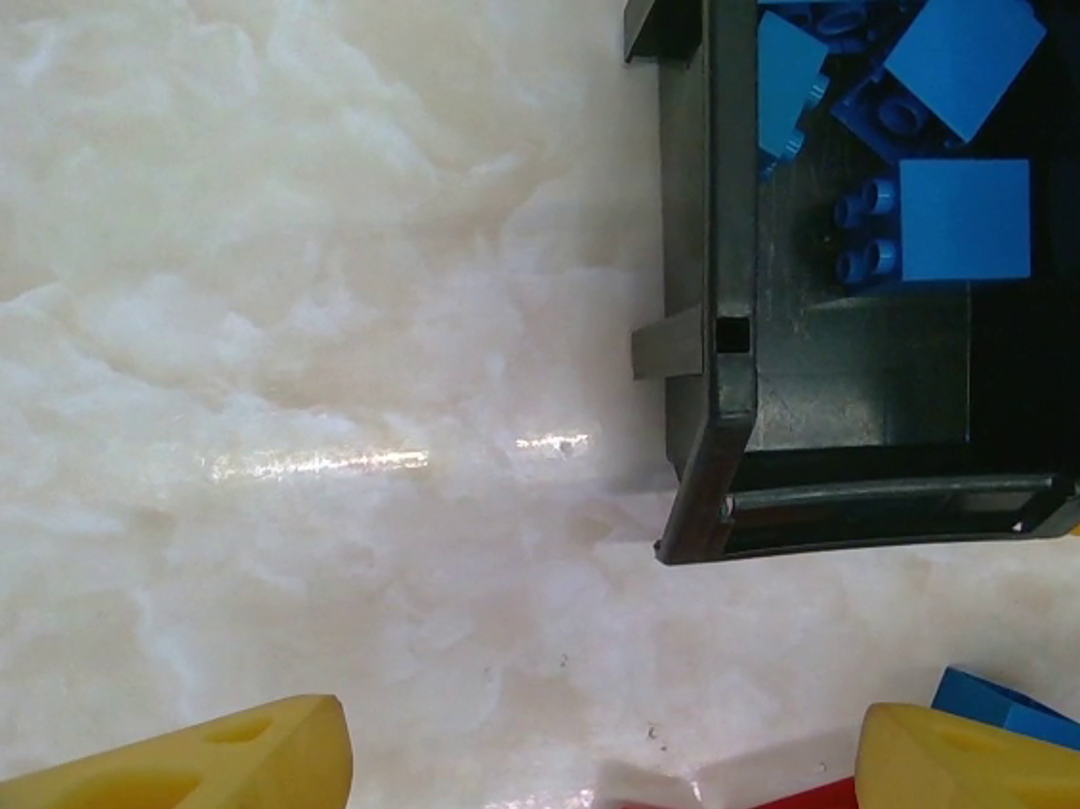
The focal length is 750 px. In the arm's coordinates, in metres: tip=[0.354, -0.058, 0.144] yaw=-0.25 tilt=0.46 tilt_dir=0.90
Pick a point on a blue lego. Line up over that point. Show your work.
Blue lego: pixel (964, 695)
Going straight down, the gripper lands at: (516, 562)
Gap right in the picture ≈ 0.140 m
Gap up in the picture ≈ -0.044 m
Picture right, in the arm's axes = (cos(yaw), sin(yaw)) = (cos(-0.25), sin(-0.25)) = (0.969, -0.247)
Picture up, in the arm's axes = (-sin(yaw), cos(yaw)) = (0.247, 0.969)
Move = gap right × picture right + gap up × picture up = 0.140 × (0.969, -0.247) + (-0.044) × (0.247, 0.969) = (0.125, -0.077) m
Target = tip + move = (0.354, -0.058) + (0.125, -0.077) = (0.479, -0.135) m
Length of the move = √(0.125² + (-0.077)²) = 0.147 m
Lined up before moving (within 0.02 m)? 0.147 ≥ 0.02, so no
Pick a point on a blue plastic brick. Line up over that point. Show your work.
Blue plastic brick: pixel (790, 56)
Going straight down, the gripper lands at: (516, 562)
Gap right in the picture ≈ 0.065 m
Gap up in the picture ≈ 0.133 m
Picture right, in the arm's axes = (cos(yaw), sin(yaw)) = (cos(-0.25), sin(-0.25)) = (0.969, -0.247)
Picture up, in the arm's axes = (-sin(yaw), cos(yaw)) = (0.247, 0.969)
Move = gap right × picture right + gap up × picture up = 0.065 × (0.969, -0.247) + 0.133 × (0.247, 0.969) = (0.096, 0.113) m
Target = tip + move = (0.354, -0.058) + (0.096, 0.113) = (0.450, 0.055) m
Length of the move = √(0.096² + 0.113²) = 0.148 m
Lined up before moving (within 0.02 m)? 0.148 ≥ 0.02, so no
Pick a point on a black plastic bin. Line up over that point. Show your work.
Black plastic bin: pixel (974, 411)
Going straight down, the gripper lands at: (516, 562)
Gap right in the picture ≈ 0.144 m
Gap up in the picture ≈ 0.046 m
Picture right, in the arm's axes = (cos(yaw), sin(yaw)) = (cos(-0.25), sin(-0.25)) = (0.969, -0.247)
Picture up, in the arm's axes = (-sin(yaw), cos(yaw)) = (0.247, 0.969)
Move = gap right × picture right + gap up × picture up = 0.144 × (0.969, -0.247) + 0.046 × (0.247, 0.969) = (0.151, 0.009) m
Target = tip + move = (0.354, -0.058) + (0.151, 0.009) = (0.505, -0.049) m
Length of the move = √(0.151² + 0.009²) = 0.151 m
Lined up before moving (within 0.02 m)? 0.151 ≥ 0.02, so no
